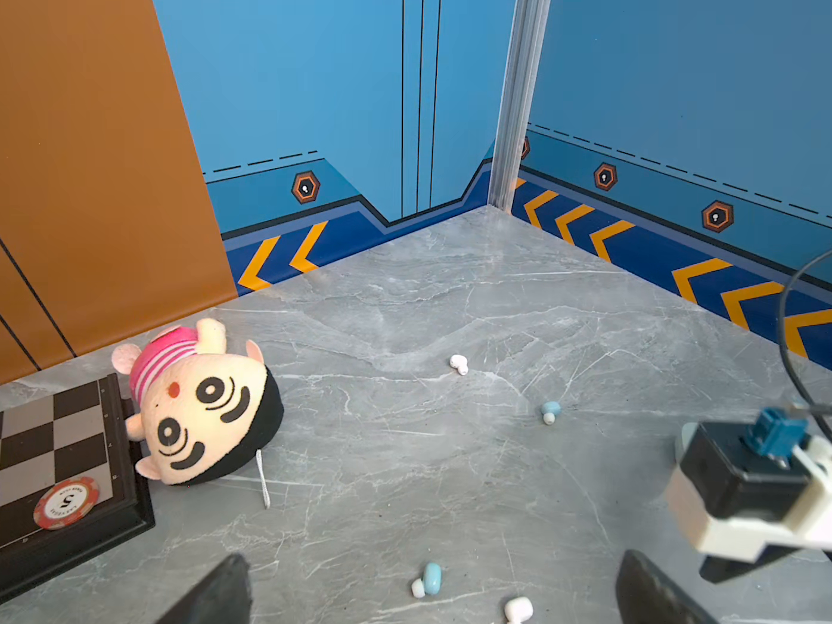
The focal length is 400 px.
Sweeping across the picture rightward, which of the cream plush toy or the red poker chip at (69,500) gets touched last?
(A) the red poker chip
(B) the cream plush toy
Answer: (B) the cream plush toy
Sweeping upward from the bottom border of the picture, would the red poker chip at (69,500) be reached after the cream plush toy?
(A) yes
(B) no
Answer: (B) no
If a cover slid in from the right edge of the image, would the cream plush toy be hidden after or before the red poker chip at (69,500)?
(A) after
(B) before
Answer: (B) before
